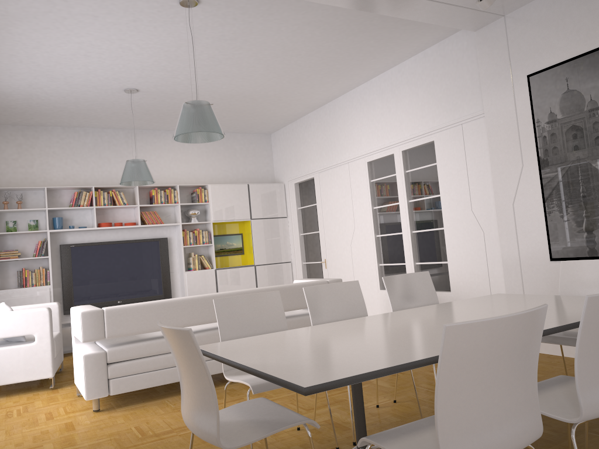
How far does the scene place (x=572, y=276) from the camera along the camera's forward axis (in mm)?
3736

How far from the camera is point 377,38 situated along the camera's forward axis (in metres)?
5.88

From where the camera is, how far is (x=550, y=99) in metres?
4.75

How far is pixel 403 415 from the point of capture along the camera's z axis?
139 inches

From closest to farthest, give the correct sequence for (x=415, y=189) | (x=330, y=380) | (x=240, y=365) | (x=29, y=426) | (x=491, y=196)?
1. (x=330, y=380)
2. (x=240, y=365)
3. (x=29, y=426)
4. (x=491, y=196)
5. (x=415, y=189)

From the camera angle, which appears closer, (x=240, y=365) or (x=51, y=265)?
(x=240, y=365)

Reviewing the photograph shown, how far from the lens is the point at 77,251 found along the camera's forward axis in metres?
8.04

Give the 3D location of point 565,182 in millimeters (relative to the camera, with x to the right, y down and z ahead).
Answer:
(2392, -278, 4656)

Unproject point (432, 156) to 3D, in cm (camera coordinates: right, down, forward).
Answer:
(164, -71, 640)

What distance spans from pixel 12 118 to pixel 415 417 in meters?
7.03

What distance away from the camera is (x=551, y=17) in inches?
186

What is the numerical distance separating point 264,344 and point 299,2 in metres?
3.45

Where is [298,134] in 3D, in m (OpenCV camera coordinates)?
(-0.02, -1.41, 9.17)

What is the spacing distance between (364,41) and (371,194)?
231 centimetres

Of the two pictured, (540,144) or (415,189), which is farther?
(415,189)

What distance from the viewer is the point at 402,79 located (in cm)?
676

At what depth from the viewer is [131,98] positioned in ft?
23.6

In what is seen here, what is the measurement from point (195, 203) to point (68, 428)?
522cm

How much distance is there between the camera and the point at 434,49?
245 inches

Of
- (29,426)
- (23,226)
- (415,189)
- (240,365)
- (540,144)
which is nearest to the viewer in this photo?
(240,365)

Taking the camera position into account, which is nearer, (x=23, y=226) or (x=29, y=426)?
(x=29, y=426)

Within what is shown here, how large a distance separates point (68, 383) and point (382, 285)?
4.16m

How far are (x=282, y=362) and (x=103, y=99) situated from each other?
6006mm
